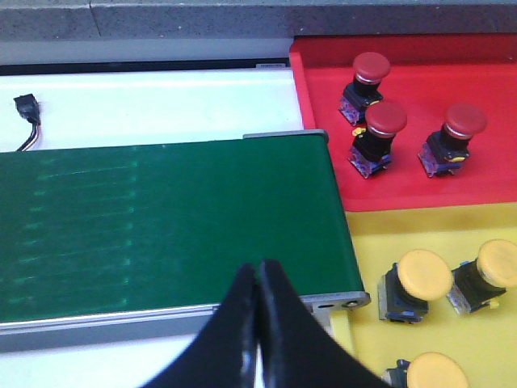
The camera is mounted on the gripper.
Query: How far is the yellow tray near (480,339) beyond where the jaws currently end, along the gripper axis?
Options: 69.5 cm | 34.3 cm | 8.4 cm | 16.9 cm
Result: 16.9 cm
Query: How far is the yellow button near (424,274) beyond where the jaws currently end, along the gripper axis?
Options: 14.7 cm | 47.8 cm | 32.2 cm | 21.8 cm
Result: 14.7 cm
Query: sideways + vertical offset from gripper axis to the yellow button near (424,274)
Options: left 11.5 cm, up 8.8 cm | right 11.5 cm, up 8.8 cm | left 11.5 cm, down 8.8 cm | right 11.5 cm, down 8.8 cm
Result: right 11.5 cm, down 8.8 cm
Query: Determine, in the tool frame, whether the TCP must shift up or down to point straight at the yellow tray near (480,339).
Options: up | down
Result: down
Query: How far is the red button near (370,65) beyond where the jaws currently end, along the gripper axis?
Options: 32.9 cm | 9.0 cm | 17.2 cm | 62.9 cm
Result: 32.9 cm
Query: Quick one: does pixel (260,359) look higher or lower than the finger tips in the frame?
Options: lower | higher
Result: lower
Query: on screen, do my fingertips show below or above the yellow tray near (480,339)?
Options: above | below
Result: above
